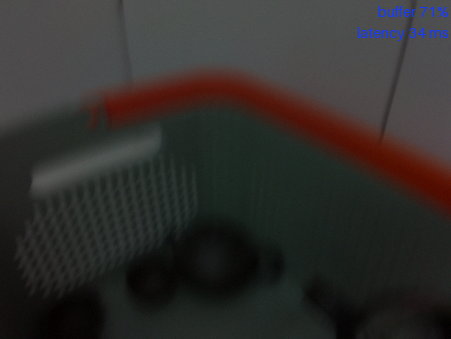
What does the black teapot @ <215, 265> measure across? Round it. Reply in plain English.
The real-world width of the black teapot @ <215, 265> is close to 0.08 m.
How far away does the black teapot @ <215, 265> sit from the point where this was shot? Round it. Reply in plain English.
The camera sees the black teapot @ <215, 265> at a depth of 0.40 m.
